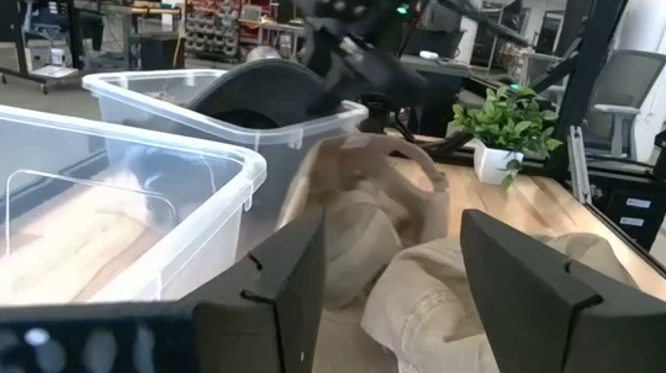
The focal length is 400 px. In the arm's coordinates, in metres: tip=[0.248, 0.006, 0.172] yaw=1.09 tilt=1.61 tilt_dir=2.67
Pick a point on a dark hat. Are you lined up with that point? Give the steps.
Dark hat: pixel (268, 85)
Spot straight below the gripper: (373, 369)
Gap right in the picture ≈ -0.110 m
Gap up in the picture ≈ 0.330 m
Picture right, in the arm's axes = (cos(yaw), sin(yaw)) = (cos(1.09), sin(1.09)) = (0.462, 0.887)
Picture up, in the arm's axes = (-sin(yaw), cos(yaw)) = (-0.887, 0.462)
Move = gap right × picture right + gap up × picture up = -0.110 × (0.462, 0.887) + 0.330 × (-0.887, 0.462) = (-0.344, 0.055) m
New position = tip + move = (0.248, 0.006) + (-0.344, 0.055) = (-0.096, 0.061) m
Length of the move = √((-0.344)² + 0.055²) = 0.348 m
Lined up (within 0.02 m)? 0.348 ≥ 0.02, so no
